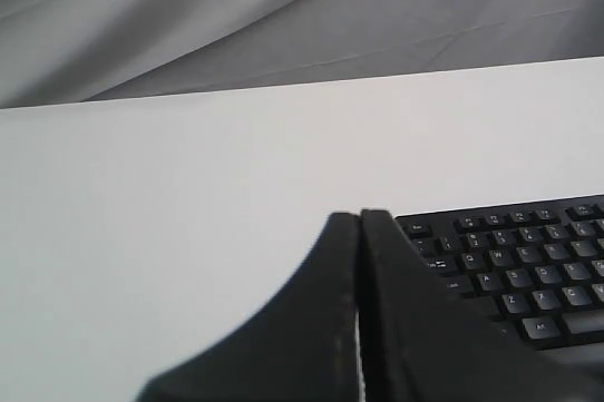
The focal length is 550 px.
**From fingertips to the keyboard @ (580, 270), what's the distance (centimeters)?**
~26.8cm

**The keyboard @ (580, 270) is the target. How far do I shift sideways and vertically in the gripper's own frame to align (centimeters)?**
13.8cm to the right, 13.1cm down

